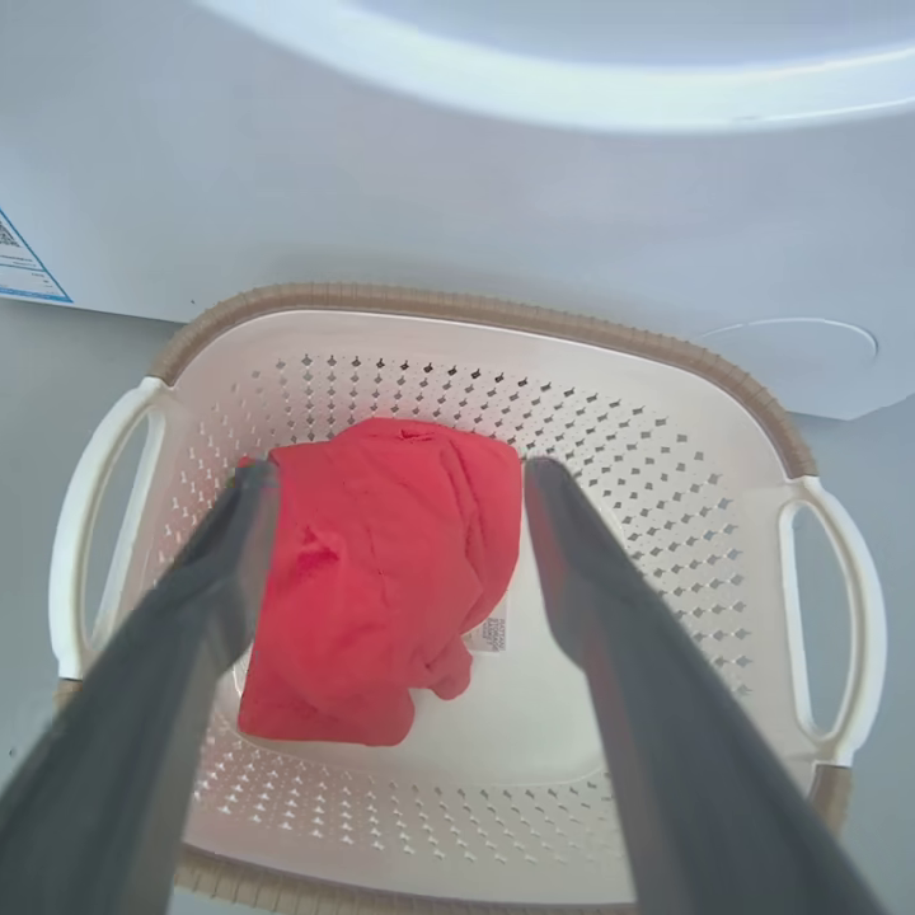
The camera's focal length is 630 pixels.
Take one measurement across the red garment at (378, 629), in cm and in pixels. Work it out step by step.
Actual span ~ 17.6 cm
Opposite edges: (365, 745), (404, 420)
Apparent span = sqrt((404 - 365)**2 + (745 - 420)**2) = 327 px
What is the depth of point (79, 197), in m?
0.291
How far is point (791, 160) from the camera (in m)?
0.225
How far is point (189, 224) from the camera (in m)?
0.301
